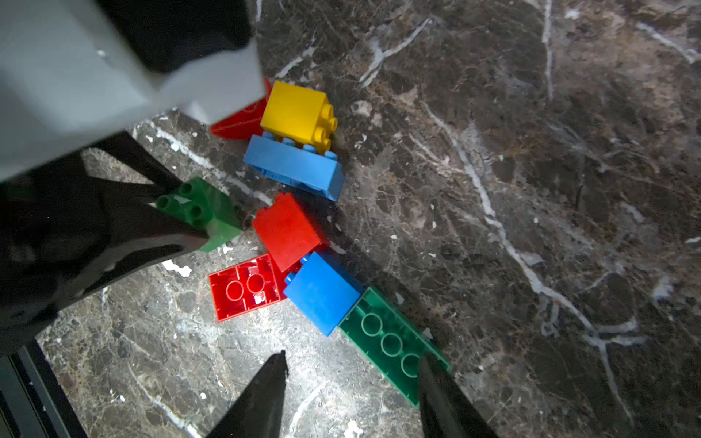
> Is the long light blue plastic brick at pixel (296, 167) further left than the gripper is?
yes
> From the fingertips, how far forward (along the gripper axis) is the long dark green plastic brick at pixel (387, 341)?
45 millimeters
> Range to the underside-up red brick at pixel (246, 290)?
171 millimeters
> Left of the end effector or right of it, where's the underside-up red brick at pixel (246, 290)?
left
> Is the tool tip left of the long dark green plastic brick at pixel (387, 341)?
yes
> What's the distance from my viewpoint to the long light blue plastic brick at pixel (296, 167)?
162 millimeters
